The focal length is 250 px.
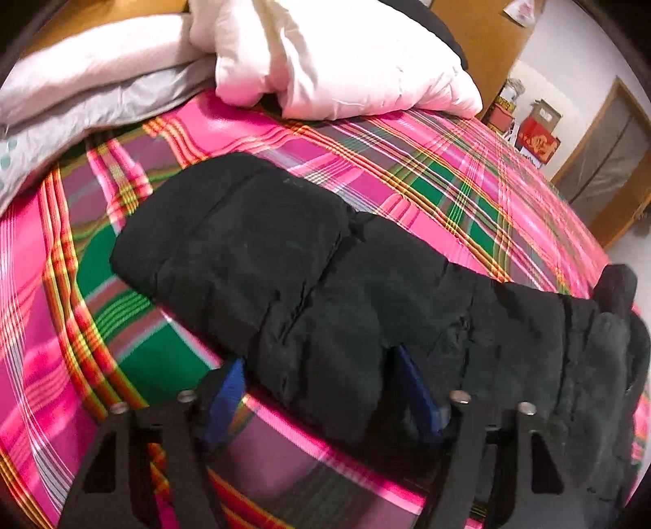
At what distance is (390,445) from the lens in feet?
0.28

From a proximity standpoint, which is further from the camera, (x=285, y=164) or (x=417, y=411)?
(x=285, y=164)

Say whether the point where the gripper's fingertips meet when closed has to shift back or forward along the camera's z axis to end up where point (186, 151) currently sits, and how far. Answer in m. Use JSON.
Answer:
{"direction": "forward", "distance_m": 0.032}

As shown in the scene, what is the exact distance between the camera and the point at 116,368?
80mm

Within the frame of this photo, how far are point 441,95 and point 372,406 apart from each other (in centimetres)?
64.4

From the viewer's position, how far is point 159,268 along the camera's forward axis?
9.9cm

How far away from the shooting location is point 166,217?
0.10m

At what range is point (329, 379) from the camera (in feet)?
0.31

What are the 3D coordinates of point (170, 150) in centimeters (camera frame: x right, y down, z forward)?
(-12.5, -10.6, 15.9)

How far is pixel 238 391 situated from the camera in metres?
0.09

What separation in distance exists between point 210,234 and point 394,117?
36.1 cm

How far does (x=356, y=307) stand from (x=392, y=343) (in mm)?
24

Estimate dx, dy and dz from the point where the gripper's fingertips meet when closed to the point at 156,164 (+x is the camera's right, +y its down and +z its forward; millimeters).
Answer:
(-128, -124, 16)

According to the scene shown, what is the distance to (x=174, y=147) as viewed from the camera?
0.530 ft

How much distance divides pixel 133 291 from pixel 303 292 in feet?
0.29

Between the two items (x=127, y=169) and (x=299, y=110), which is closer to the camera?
(x=127, y=169)

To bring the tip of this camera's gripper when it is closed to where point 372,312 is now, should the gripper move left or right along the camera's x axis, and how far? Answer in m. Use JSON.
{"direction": "right", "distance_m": 0.023}

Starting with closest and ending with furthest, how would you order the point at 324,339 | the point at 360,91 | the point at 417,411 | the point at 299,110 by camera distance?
the point at 417,411, the point at 324,339, the point at 299,110, the point at 360,91

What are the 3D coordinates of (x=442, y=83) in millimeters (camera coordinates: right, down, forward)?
(265, -431, 373)

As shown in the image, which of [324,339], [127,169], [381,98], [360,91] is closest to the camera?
[324,339]

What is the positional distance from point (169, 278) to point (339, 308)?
78 mm

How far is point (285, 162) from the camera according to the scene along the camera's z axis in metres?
0.18

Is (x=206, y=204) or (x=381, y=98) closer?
(x=206, y=204)

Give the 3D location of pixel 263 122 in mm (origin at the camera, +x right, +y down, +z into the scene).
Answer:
(-60, -161, 215)

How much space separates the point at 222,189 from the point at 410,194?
15.9cm

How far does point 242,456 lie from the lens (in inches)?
3.15

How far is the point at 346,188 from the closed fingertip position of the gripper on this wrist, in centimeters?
11.8
